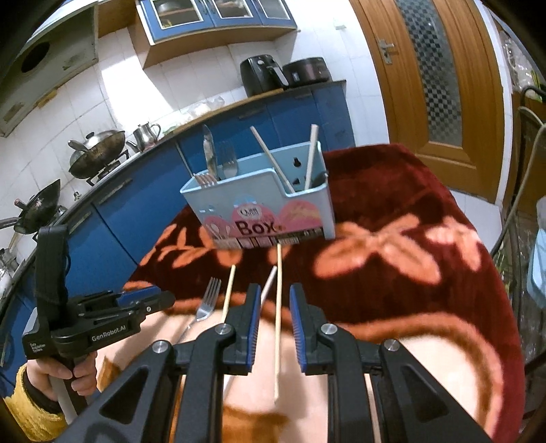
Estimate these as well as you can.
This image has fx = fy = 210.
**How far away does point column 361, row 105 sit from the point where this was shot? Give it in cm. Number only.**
118.7

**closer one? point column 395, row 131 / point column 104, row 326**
point column 104, row 326

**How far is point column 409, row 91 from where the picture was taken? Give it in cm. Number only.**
86.3

